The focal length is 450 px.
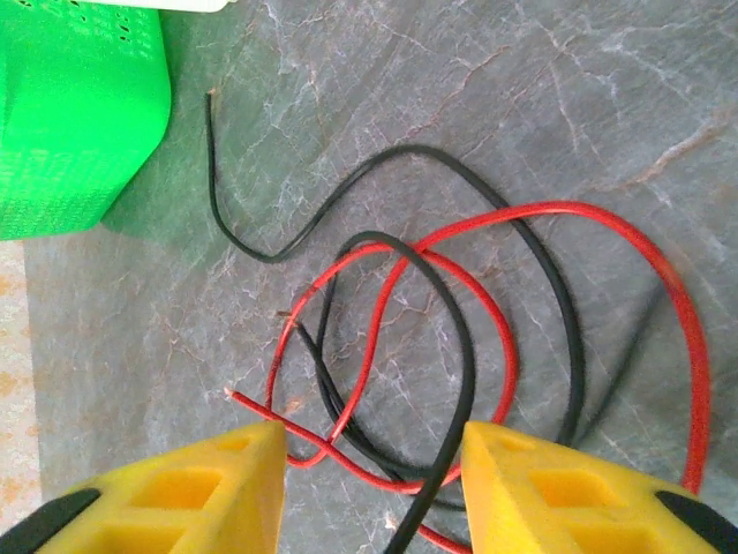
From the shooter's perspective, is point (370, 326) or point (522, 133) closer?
point (522, 133)

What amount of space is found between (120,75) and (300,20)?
0.395ft

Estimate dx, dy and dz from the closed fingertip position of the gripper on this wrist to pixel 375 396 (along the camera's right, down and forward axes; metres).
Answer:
(0.000, 0.011, 0.075)

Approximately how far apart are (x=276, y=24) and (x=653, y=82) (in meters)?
0.167

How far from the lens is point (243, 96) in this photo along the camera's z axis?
0.228 meters

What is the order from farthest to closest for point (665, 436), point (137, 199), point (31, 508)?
point (31, 508)
point (137, 199)
point (665, 436)

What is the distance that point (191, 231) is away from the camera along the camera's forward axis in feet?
0.882

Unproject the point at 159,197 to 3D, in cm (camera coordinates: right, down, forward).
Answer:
(-14.3, -5.0, 30.0)

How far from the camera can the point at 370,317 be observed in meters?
0.170

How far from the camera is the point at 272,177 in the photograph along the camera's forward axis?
8.34 inches

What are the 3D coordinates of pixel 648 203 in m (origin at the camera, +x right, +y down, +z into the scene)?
(0.066, -0.017, 0.107)

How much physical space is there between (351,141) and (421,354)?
0.281 feet

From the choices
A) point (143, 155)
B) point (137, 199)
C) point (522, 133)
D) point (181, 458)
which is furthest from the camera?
point (137, 199)

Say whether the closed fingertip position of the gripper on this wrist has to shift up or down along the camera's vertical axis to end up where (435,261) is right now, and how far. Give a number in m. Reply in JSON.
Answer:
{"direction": "up", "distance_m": 0.039}

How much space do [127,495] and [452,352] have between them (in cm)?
10.2

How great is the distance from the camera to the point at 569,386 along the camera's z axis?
12.0cm

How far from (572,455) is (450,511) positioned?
8.7cm

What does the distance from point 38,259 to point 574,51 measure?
0.645m

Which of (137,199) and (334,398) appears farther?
(137,199)

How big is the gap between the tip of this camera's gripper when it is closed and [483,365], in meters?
0.056

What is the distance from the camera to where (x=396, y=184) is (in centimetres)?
16.0

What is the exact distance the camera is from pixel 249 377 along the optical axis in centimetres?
22.7

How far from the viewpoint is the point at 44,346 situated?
54.3cm

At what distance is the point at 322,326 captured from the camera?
187 mm

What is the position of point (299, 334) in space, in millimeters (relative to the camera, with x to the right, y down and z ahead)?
(-33, 27, 199)

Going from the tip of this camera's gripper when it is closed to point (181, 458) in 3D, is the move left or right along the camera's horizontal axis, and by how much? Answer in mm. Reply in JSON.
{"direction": "left", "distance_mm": 32}
